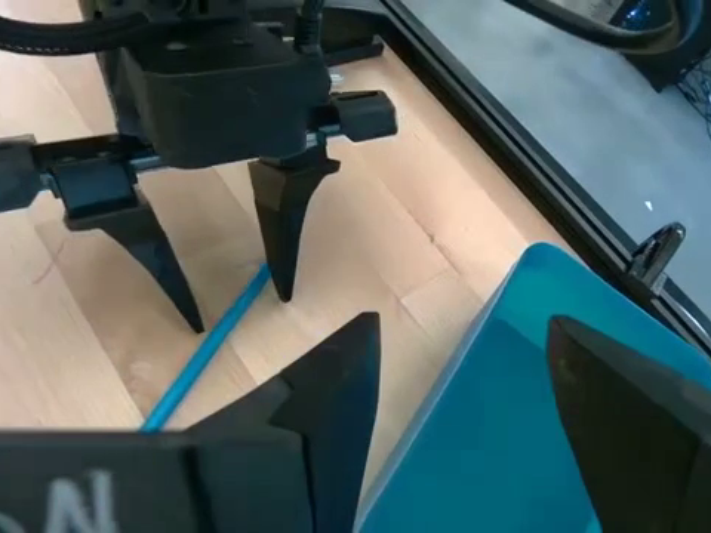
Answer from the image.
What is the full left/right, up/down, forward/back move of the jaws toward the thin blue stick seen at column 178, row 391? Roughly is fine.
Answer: 12 cm left; 7 cm down; 8 cm forward
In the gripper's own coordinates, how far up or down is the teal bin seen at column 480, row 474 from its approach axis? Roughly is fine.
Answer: 13 cm down
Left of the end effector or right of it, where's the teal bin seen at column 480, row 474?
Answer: right
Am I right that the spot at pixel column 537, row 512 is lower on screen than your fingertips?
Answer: yes
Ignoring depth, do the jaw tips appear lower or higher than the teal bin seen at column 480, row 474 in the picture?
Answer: higher
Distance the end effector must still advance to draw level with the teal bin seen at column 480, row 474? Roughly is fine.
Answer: approx. 9 cm
